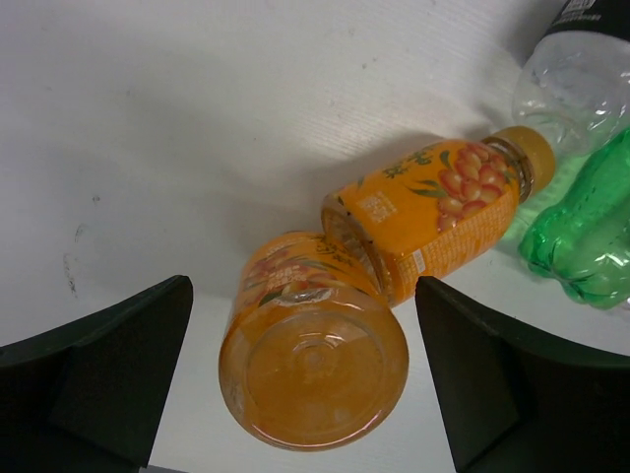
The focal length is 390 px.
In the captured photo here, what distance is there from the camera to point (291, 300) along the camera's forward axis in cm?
11.5

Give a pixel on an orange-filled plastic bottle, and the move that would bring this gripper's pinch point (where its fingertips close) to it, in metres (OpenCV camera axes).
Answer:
(413, 222), offset (0.046, -0.025, 0.011)

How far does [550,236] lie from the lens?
0.21 metres

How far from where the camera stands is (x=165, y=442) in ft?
0.83

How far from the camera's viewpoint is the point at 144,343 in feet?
0.36

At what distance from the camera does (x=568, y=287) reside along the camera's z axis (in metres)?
0.21

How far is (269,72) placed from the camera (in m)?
0.20

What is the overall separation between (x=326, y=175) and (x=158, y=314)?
0.13 meters

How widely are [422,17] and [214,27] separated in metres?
0.11

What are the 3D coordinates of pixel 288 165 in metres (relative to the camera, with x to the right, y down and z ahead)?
(-0.016, -0.043, 0.215)

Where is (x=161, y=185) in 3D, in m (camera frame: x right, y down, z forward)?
(-0.085, -0.031, 0.209)

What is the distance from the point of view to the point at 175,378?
0.24m

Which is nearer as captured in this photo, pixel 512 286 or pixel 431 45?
pixel 431 45

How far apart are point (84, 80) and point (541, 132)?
23.3 centimetres

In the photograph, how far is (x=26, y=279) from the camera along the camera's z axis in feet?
0.70

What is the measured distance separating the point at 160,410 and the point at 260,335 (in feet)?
0.14

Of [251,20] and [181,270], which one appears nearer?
[251,20]

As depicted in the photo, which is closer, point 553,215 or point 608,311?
point 553,215
